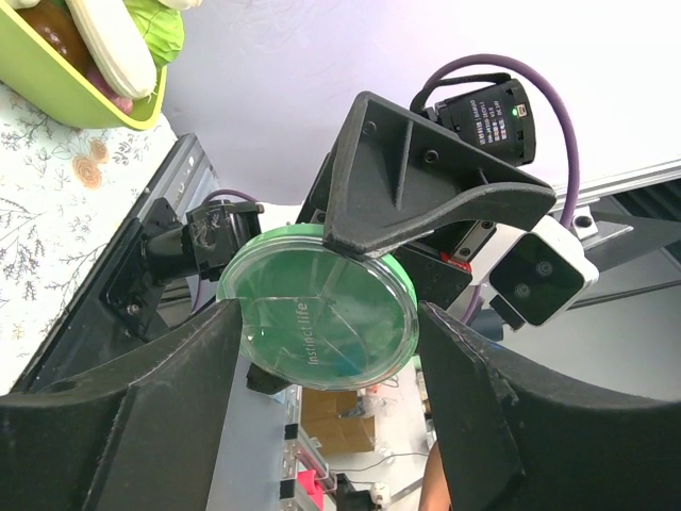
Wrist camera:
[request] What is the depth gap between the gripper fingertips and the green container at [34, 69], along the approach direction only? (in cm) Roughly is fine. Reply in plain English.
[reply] To be level with the green container at [34, 69], the gripper must still advance 25 centimeters.
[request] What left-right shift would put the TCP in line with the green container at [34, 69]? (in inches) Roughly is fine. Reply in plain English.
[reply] The horizontal offset in the image from the tool tip to the green container at [34, 69] is 10 inches to the left.
